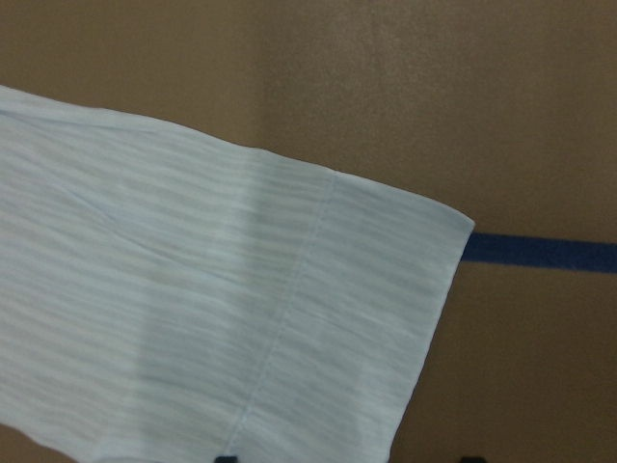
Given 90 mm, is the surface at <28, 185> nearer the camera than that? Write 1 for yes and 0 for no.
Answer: 0
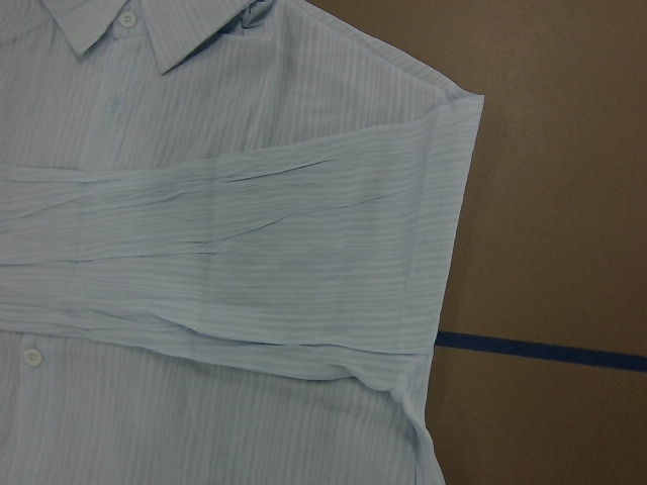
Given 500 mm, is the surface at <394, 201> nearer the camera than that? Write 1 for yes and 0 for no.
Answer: 1
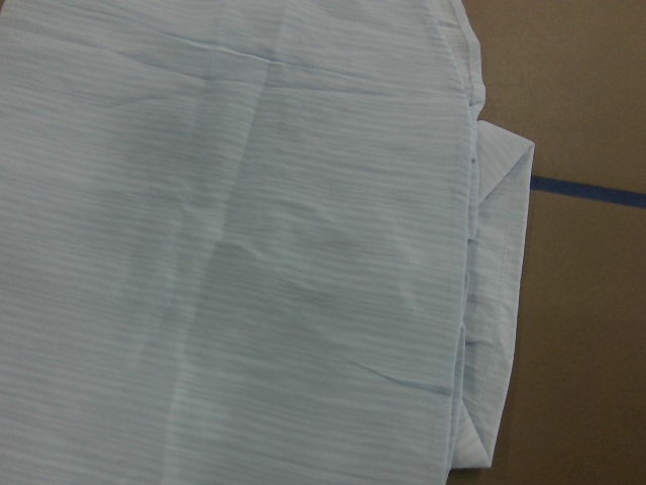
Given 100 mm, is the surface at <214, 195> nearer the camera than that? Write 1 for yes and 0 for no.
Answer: 0
